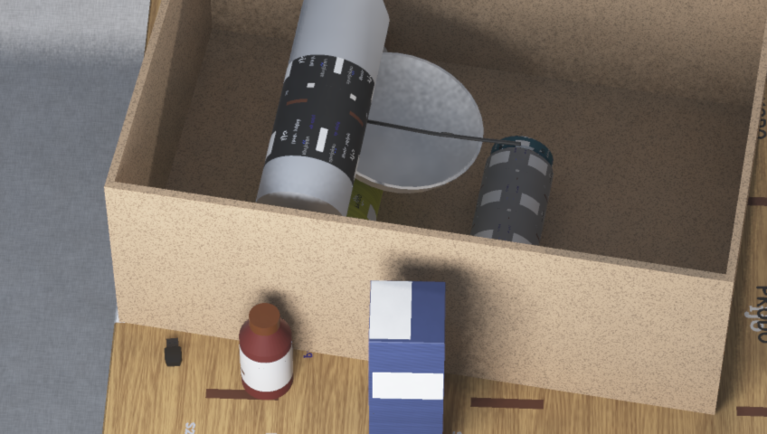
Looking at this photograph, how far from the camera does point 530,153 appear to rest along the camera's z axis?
130.24 inches

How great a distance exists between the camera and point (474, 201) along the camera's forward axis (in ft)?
11.02

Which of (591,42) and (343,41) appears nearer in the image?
(343,41)

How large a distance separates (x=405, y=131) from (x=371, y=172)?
0.07 m

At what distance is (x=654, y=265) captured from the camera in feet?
9.97

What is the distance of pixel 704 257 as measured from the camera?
10.872 ft

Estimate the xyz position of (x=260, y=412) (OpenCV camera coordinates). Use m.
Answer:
(-0.121, 0.192, 3.202)

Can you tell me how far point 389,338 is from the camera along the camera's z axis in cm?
301.1

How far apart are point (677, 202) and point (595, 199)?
8.5cm

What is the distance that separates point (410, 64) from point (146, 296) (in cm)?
36.1

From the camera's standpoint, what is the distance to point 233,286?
3183 millimetres

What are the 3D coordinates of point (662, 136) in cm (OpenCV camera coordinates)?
(29.1, -8.4, 340.9)

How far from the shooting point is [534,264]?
3062mm

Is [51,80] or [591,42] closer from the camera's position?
[591,42]

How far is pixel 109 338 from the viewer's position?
432.6cm

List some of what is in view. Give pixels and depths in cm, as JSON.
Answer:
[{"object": "box", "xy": [406, 356], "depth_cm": 302.6}]

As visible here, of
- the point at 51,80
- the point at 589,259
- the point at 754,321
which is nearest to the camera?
the point at 589,259

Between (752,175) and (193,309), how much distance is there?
1.986 ft
